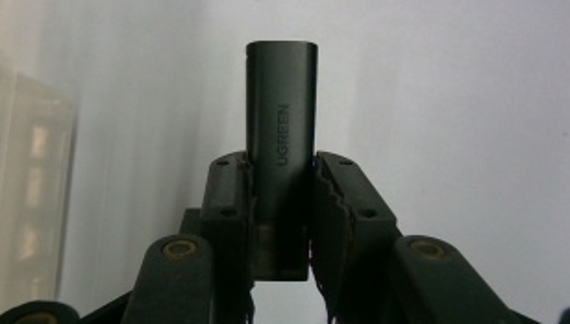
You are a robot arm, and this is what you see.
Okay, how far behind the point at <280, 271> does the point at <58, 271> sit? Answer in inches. Just about 4.2 in.
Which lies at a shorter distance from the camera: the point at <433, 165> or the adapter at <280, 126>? Going with the adapter at <280, 126>.
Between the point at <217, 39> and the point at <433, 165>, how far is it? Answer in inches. Just about 5.0 in.
